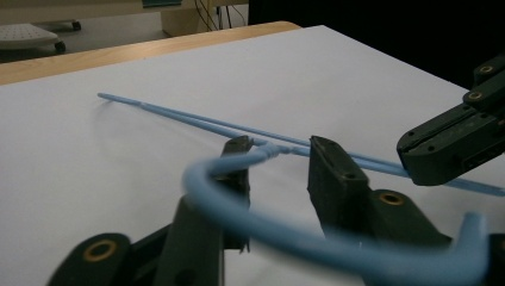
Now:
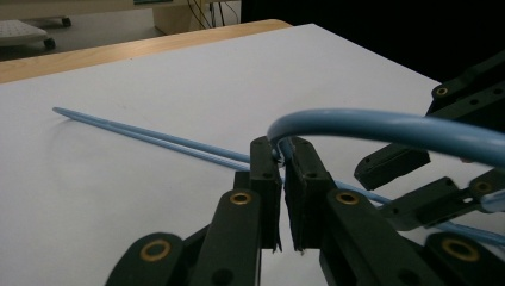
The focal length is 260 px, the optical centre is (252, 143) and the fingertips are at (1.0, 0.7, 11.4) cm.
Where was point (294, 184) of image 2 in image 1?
[330, 184]
